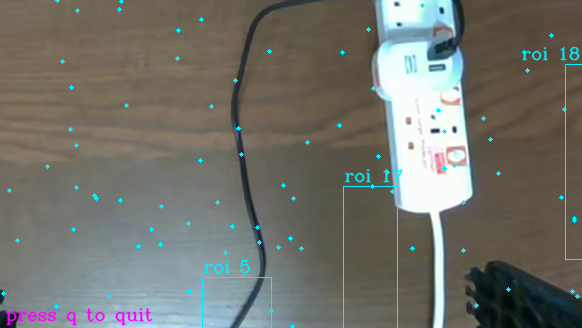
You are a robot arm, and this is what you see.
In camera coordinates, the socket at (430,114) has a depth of 17.5 inches.
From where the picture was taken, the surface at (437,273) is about 18.1 inches away.
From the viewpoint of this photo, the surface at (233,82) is 18.0 inches away.
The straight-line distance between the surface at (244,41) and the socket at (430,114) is 7.3 inches.
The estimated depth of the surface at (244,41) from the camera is 18.1 inches.
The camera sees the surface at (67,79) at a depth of 17.5 inches.
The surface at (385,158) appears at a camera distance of 18.4 inches.
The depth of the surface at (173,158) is 17.8 inches.
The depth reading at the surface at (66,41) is 17.6 inches.
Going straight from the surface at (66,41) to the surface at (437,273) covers 16.5 inches.
